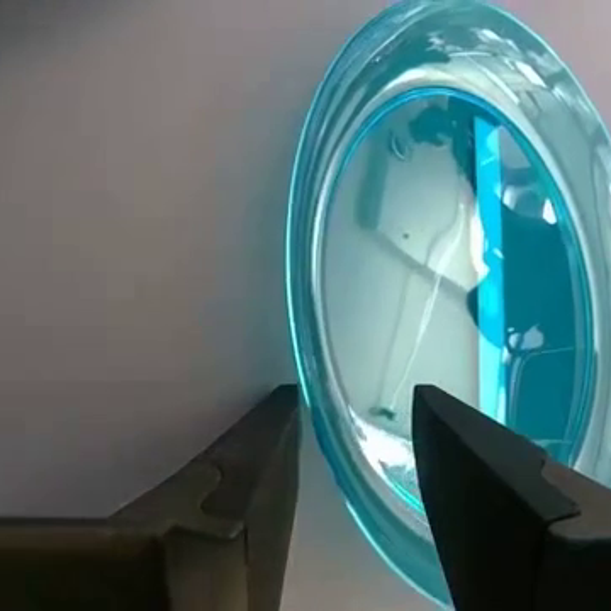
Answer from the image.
Query: Please find the distance between the small translucent blue plate located at (x=484, y=291) and the gripper's fingertips. Round it. Reply in plain English.
Result: That's about 3 in.
